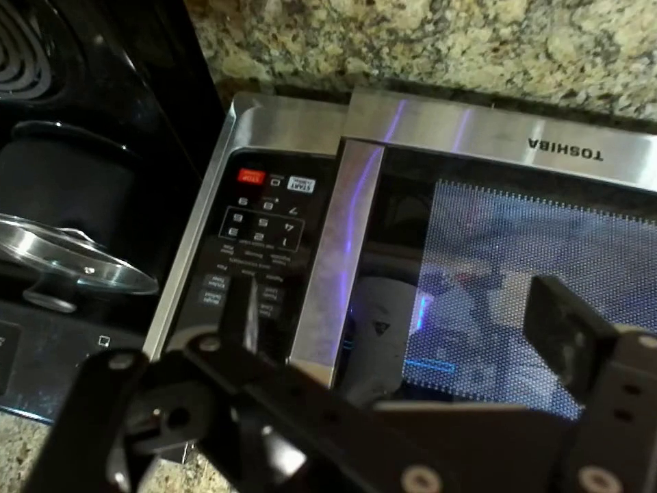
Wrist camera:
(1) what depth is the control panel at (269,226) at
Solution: About 368 millimeters.
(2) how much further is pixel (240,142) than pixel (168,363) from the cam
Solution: About 279 millimeters.
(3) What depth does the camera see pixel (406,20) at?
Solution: About 341 millimeters.
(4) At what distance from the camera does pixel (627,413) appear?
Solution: About 90 millimeters.
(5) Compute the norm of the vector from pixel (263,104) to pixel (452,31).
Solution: About 150 millimeters.
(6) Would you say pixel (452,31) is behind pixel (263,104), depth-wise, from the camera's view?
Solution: No.
